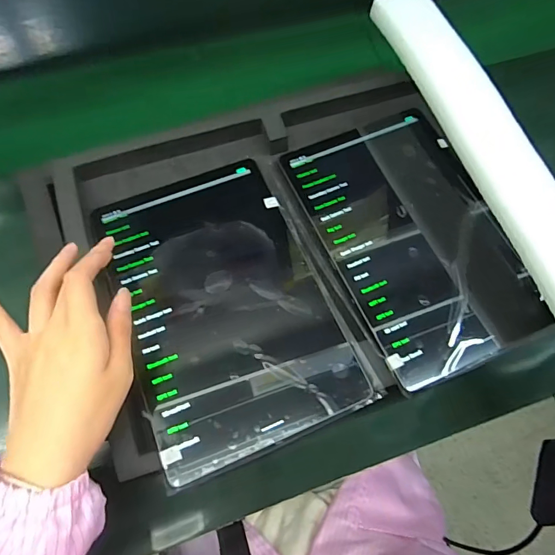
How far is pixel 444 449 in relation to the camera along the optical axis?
1.119 metres

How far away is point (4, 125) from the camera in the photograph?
46.0 centimetres

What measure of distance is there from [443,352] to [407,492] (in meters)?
0.273

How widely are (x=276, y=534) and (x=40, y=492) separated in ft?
1.023

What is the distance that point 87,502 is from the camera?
0.857 feet

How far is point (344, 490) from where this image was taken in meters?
0.491

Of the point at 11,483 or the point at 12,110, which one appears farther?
the point at 12,110

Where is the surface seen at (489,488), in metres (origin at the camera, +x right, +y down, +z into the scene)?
(0.533, 0.530, 1.063)

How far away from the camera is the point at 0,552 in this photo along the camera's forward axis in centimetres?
23.0

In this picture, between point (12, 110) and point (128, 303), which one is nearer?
point (128, 303)

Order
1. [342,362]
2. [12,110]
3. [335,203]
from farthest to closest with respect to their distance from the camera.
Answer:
[12,110] → [335,203] → [342,362]

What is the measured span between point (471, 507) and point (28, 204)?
45.84 inches

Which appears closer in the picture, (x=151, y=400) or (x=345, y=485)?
(x=151, y=400)

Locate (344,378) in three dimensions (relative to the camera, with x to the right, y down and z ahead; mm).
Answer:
(54, 81, 339)

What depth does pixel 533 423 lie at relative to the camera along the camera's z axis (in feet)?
3.746

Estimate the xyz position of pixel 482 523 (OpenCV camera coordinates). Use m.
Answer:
(0.501, 0.603, 1.035)

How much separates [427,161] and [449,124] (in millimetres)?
56

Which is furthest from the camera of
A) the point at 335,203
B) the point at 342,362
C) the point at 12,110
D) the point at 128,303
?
the point at 12,110

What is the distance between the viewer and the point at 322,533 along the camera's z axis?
1.481ft

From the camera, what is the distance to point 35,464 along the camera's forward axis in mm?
251

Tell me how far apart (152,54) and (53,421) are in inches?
17.34

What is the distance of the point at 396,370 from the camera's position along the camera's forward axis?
13.53 inches

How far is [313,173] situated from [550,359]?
0.295m
